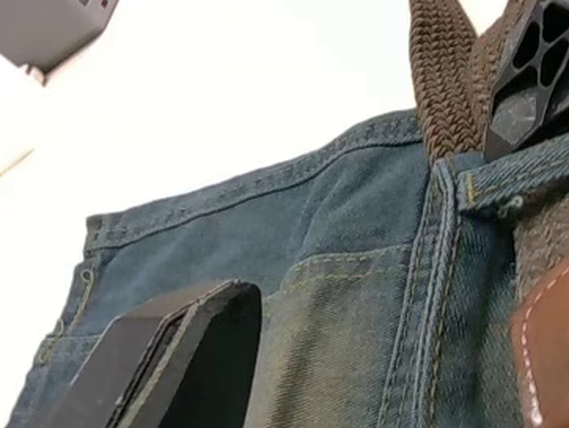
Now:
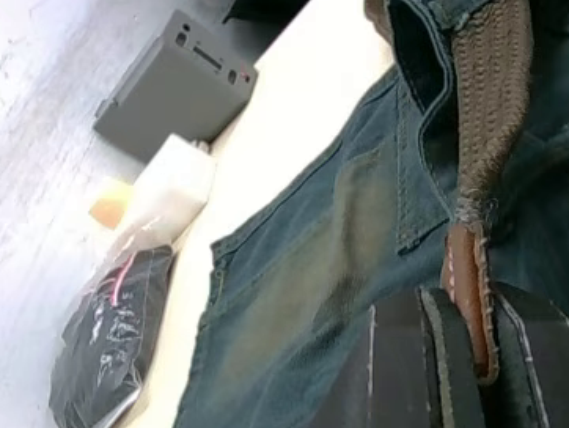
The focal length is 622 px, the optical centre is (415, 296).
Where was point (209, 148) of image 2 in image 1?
[44, 79]
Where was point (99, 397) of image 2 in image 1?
out of view
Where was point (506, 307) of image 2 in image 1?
on the gripper
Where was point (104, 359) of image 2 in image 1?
out of view
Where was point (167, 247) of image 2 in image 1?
out of view
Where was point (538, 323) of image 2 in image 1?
on the gripper
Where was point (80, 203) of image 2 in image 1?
out of view
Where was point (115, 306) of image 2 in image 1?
out of view
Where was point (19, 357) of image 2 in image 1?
out of view
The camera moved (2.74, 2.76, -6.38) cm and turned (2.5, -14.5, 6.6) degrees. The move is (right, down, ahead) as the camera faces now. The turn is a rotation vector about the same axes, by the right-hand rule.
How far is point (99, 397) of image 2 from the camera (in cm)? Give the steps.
Match in image 1: out of view, so can't triangulate
Depth by eye ≈ 45.5 cm
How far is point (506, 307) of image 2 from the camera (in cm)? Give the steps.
Match in image 1: it moves with the camera, so can't triangulate
Depth by eye ≈ 8.0 cm
